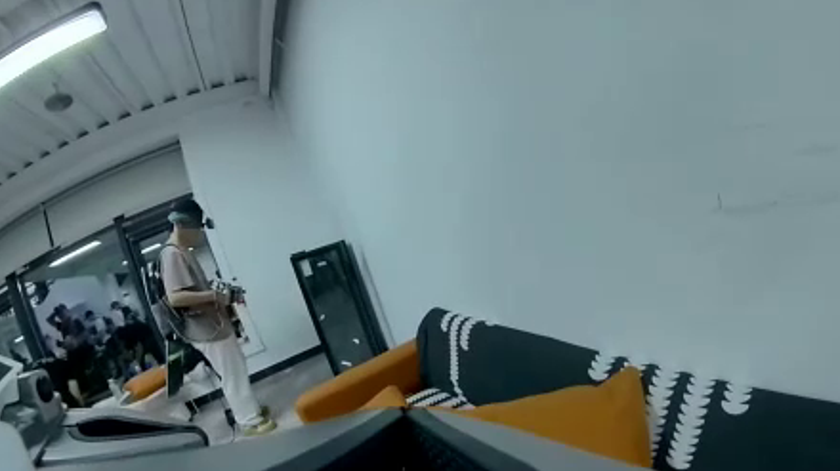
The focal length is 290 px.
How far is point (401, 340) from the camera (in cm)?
172.7
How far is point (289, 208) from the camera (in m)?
2.519
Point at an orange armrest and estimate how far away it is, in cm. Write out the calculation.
Pixel: (398, 367)
Edges: (298, 415), (418, 364)
Apparent size = √((418 − 298)² + (415 − 364)²) = 130 px
True size ≈ 51.6 cm
Depth = focal length × true size / apparent size = 290 × 51.6 / 130 = 115.1 cm
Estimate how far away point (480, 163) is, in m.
0.705
